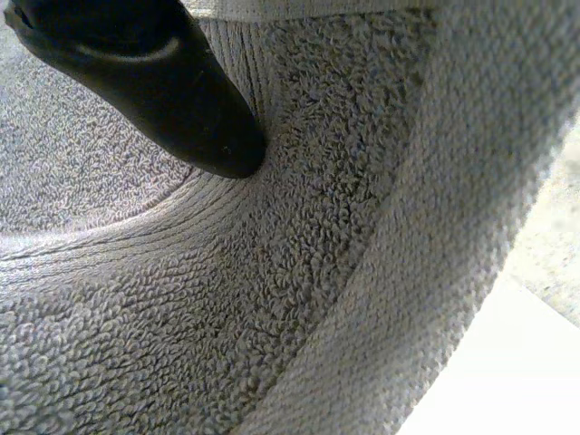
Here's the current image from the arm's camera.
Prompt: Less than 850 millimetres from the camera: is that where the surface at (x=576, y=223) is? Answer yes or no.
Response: yes

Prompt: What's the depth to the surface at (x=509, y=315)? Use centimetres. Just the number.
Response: 40.6

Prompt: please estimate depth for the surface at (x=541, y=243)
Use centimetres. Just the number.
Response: 46.7

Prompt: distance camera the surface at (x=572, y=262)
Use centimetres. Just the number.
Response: 44.9

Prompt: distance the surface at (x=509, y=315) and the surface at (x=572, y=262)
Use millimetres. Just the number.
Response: 128

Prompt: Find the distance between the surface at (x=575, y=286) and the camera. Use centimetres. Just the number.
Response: 44.9

